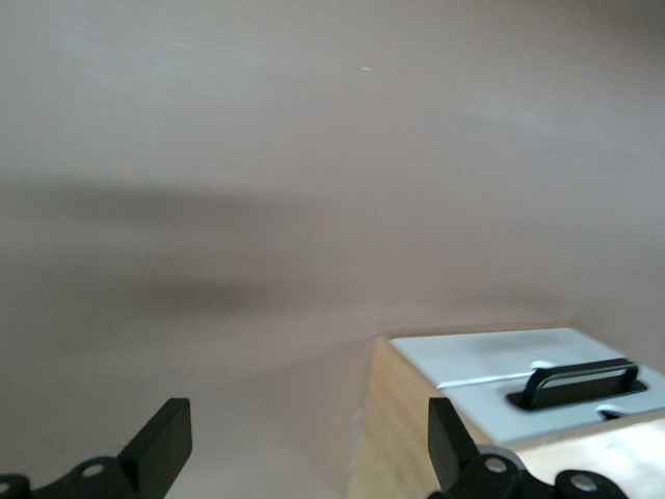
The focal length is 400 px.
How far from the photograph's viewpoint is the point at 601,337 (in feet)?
2.280

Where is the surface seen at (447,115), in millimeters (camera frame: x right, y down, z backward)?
(121, -149, -435)

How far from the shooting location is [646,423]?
1.274 feet

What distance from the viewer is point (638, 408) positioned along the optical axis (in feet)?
1.345

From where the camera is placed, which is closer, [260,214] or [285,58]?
[285,58]

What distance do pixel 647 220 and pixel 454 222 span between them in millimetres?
398

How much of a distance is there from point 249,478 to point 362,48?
48.8 centimetres

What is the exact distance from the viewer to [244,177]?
0.367 meters

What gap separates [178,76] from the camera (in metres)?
0.322

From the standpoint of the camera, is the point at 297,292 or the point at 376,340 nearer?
the point at 297,292

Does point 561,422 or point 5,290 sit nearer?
point 5,290

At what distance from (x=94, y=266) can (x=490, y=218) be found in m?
0.439

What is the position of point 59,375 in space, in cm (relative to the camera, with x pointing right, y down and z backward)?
(-24.6, 10.9, -35.5)

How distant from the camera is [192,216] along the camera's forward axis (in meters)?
0.360

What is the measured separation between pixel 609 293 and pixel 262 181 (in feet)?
2.017

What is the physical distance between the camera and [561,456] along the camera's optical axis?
34.6cm

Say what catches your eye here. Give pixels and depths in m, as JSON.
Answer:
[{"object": "handle", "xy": [577, 382], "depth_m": 0.401}]

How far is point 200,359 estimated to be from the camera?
0.405 m
